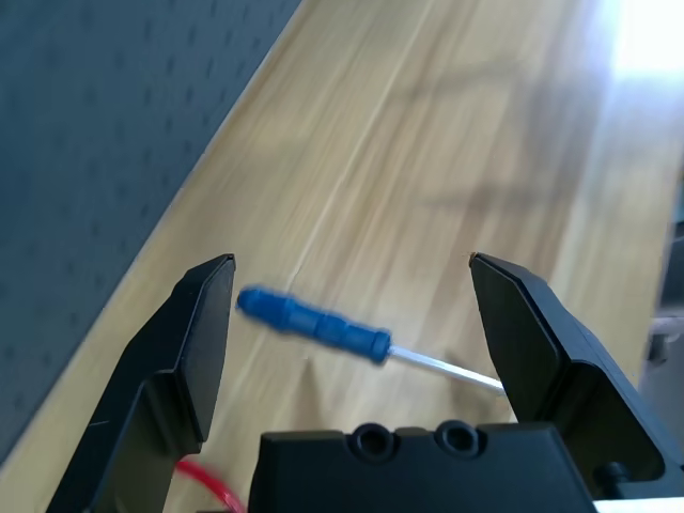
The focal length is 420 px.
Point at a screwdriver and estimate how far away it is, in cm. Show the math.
Position in the image: (279, 310)
Edges: (366, 358), (376, 330)
Apparent size = √((376 − 366)² + (358 − 330)²) = 30 px
True size ≈ 1.6 cm
Depth = focal length × true size / apparent size = 420 × 1.6 / 30 = 22.4 cm
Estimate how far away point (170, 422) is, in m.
0.08
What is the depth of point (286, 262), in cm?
25.7
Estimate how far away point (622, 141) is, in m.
0.26
